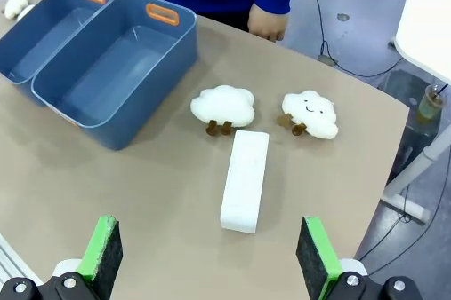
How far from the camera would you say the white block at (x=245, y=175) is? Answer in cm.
Approximately 41.4cm.
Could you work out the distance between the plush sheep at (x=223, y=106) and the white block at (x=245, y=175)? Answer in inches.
Close to 5.3in.
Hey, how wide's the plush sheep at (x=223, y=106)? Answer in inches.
Close to 3.9in.
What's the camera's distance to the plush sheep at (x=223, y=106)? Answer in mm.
It's about 502mm away.
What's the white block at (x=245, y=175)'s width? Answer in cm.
roughly 4.6cm
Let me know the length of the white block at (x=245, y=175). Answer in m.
My estimate is 0.137m.
